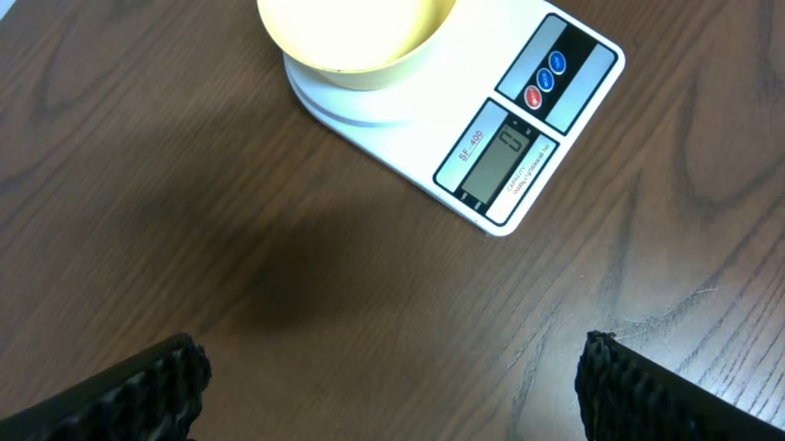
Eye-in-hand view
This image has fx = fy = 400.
[request] Measure how far the scale located at (472, 126) is from the gripper's fingertips. Use millimetres. Leave out the unit.
[reply] 196
[request] Would you say the red button located at (532, 92) is less than 160 mm from the gripper's fingertips? Reply YES or NO.
[reply] NO
